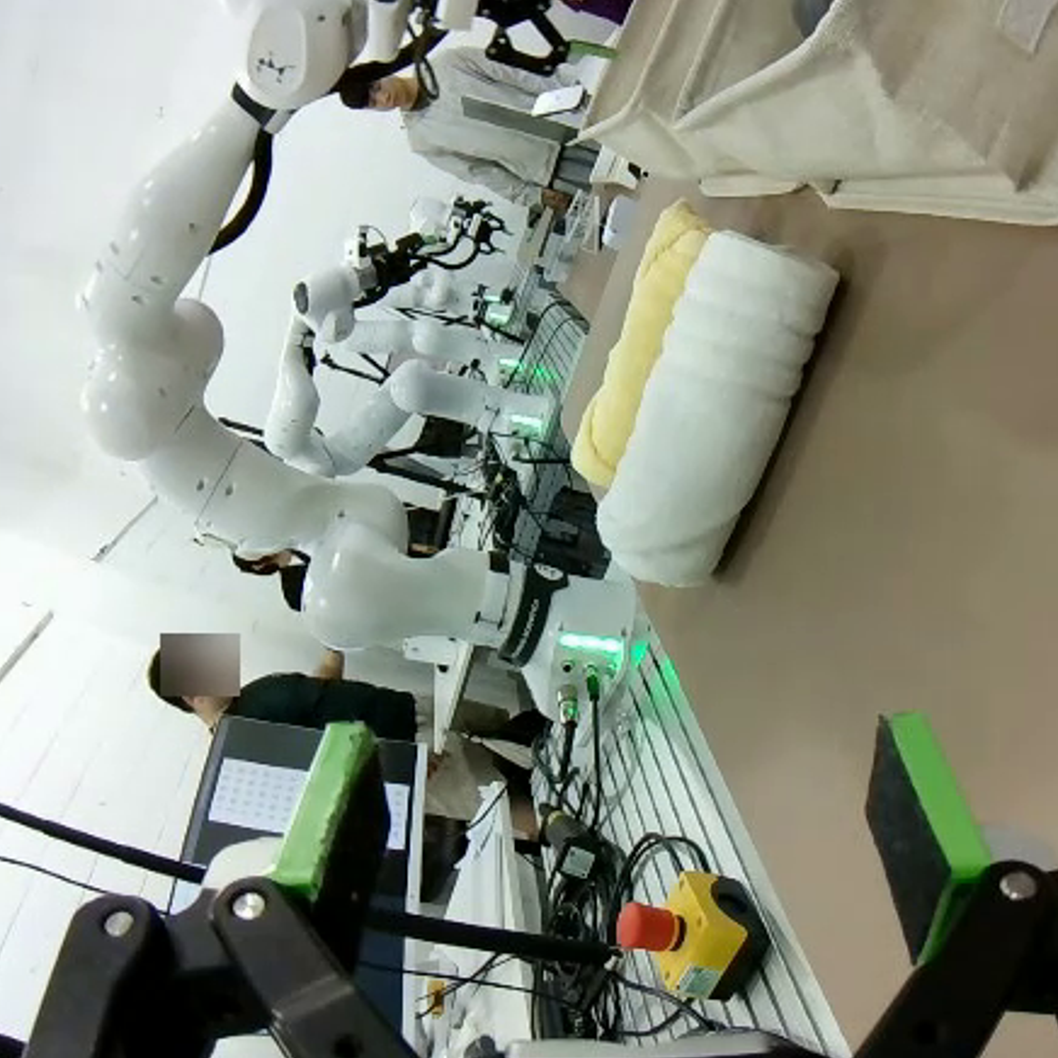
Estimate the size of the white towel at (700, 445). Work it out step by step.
Real size: about 20.7 cm
Edges: (648, 582), (775, 249)
Size in pixels = sqrt((775 - 648)^2 + (582 - 249)^2) = 356 px
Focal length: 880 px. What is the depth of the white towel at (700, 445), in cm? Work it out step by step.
Distance from the camera = focal length * real size / size in pixels = 880 * 20.7 / 356 = 51.2 cm
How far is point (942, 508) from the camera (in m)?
0.35
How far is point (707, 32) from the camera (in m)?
0.50
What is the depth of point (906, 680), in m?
0.34
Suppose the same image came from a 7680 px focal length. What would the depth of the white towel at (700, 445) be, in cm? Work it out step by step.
Distance from the camera = focal length * real size / size in pixels = 7680 * 20.7 / 356 = 446.6 cm
